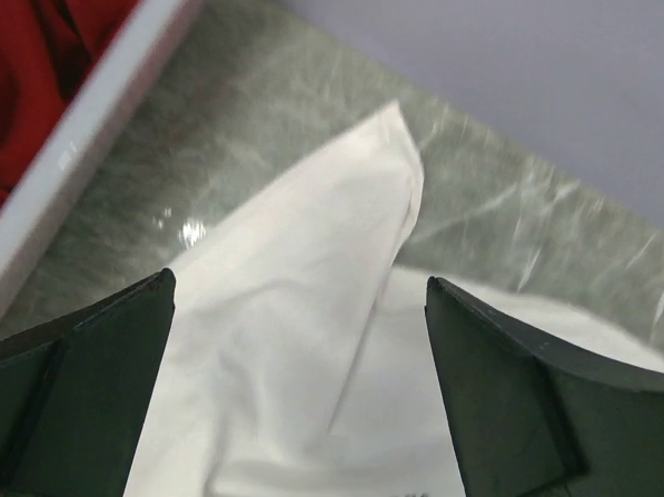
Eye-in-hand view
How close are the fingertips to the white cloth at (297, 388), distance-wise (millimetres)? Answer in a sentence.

The gap between the jaw tips and the white cloth is about 151mm.

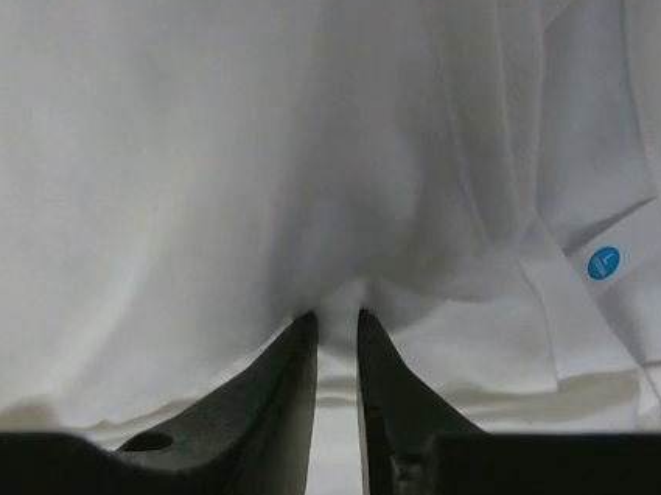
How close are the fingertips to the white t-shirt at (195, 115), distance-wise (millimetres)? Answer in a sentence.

The gap between the jaw tips and the white t-shirt is about 63mm.

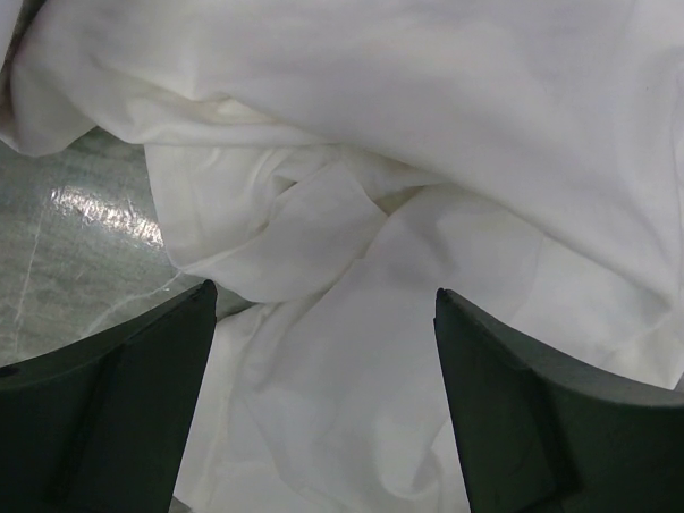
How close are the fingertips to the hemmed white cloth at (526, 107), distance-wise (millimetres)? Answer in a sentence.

The gap between the jaw tips and the hemmed white cloth is about 133mm.

